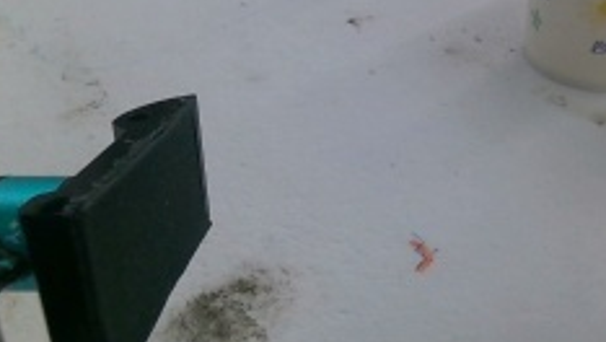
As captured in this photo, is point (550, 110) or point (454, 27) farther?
point (454, 27)

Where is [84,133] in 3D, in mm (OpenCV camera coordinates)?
(-78, -14, 213)

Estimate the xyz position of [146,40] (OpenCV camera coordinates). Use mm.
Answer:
(-70, -60, 261)

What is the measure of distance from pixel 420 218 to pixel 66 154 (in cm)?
12.3

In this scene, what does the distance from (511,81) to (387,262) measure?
0.10 m

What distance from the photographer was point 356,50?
24.3cm

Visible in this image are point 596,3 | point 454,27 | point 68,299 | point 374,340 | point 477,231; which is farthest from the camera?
point 454,27

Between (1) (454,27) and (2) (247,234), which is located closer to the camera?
(2) (247,234)

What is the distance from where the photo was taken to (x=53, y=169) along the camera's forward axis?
7.83 inches

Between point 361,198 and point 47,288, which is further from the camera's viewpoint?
point 361,198

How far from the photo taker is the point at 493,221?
0.17 m

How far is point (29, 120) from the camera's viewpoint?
221 mm

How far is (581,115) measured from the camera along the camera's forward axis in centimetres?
19.9

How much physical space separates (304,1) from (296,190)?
0.447ft

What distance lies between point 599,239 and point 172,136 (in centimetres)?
12.7

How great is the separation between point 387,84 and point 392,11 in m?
0.06

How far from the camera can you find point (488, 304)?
145 mm

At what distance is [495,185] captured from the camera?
17.6cm

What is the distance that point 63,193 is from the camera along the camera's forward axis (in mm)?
72

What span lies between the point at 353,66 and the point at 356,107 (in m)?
0.03

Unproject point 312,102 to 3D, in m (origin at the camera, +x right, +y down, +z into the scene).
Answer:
(0.004, -0.027, 0.216)

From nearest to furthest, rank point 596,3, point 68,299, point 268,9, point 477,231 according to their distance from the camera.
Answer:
point 68,299
point 477,231
point 596,3
point 268,9

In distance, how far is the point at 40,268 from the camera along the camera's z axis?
2.77 inches
